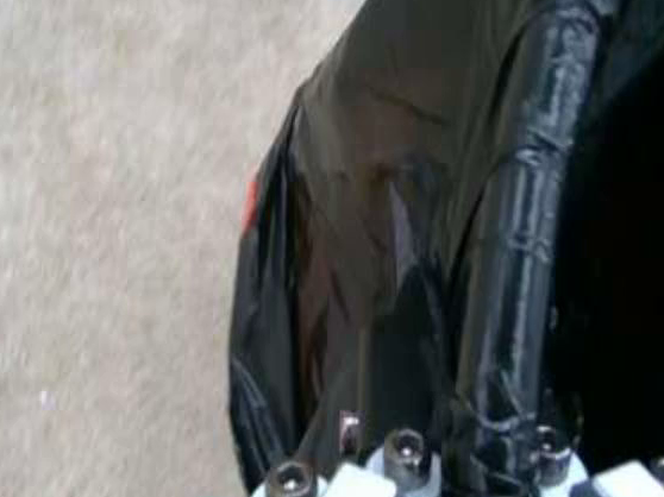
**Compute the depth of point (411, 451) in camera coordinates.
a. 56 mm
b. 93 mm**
b. 93 mm

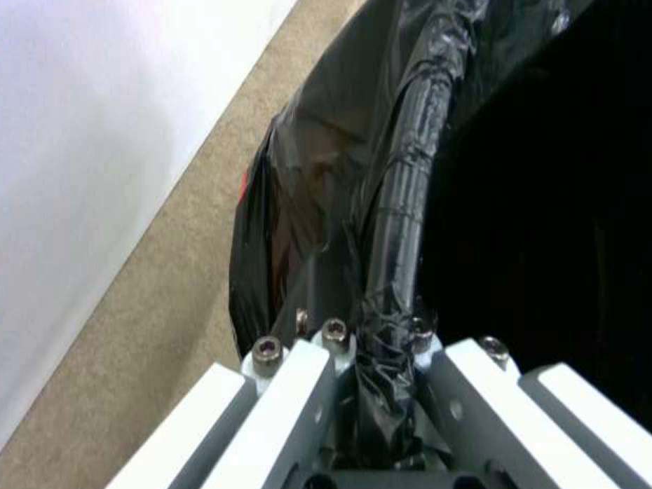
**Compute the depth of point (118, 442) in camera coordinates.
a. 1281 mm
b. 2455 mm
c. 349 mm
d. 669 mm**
c. 349 mm

